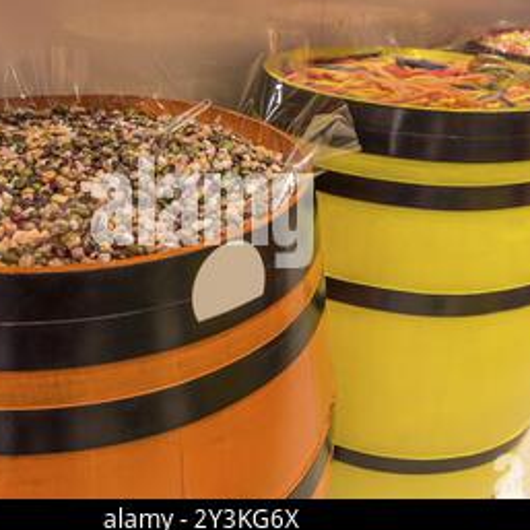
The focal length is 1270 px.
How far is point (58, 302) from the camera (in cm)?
131.2
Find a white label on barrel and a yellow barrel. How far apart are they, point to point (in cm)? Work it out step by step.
White label on barrel: pixel (227, 281), depth ≈ 139.2 cm
Yellow barrel: pixel (440, 281), depth ≈ 199.5 cm
Offset in the image plane ≈ 34.6 cm
Depth offset = 199.5 − 139.2 = 60.3 cm
Distance = √(offset in the image plane² + depth offset²) = √(34.6² + 60.3²) = 69.5 cm
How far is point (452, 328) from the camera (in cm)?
202.9
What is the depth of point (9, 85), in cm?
201.6
